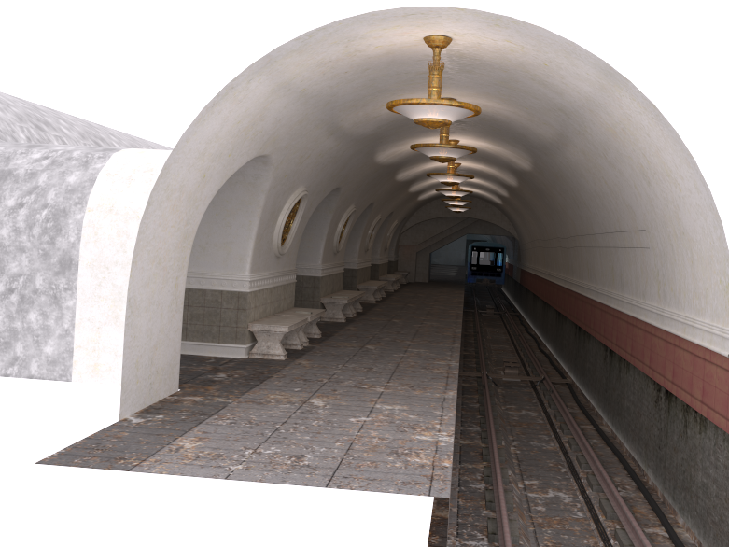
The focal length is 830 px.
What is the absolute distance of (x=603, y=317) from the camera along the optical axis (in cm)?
1427

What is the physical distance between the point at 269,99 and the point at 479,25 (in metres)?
2.44

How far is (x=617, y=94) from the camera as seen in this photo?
793 cm

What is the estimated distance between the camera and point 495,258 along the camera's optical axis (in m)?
47.7

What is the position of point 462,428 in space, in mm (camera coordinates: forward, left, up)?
(12967, -1533, -2427)

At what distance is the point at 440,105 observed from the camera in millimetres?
8272

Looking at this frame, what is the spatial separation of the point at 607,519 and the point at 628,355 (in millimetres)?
3571

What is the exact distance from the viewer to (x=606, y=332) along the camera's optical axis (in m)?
13.9

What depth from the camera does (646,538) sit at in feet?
25.4

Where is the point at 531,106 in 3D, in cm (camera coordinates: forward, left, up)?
(1108, -227, 226)

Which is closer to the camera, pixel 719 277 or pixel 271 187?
pixel 719 277

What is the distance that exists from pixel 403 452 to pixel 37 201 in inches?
216

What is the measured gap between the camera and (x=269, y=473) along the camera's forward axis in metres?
6.46

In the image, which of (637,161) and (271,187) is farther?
(271,187)

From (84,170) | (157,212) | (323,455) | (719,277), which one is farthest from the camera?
(84,170)

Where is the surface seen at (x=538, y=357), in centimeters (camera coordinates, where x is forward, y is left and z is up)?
(2183, -460, -224)

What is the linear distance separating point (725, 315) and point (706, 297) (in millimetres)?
635

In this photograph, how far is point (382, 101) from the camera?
11803 millimetres

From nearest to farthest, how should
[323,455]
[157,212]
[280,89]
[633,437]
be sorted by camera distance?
[323,455] < [157,212] < [280,89] < [633,437]

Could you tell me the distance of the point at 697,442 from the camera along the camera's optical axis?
861 cm

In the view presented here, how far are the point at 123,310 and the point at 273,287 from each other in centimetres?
436

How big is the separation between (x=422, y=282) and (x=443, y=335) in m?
21.9

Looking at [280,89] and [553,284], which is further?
[553,284]
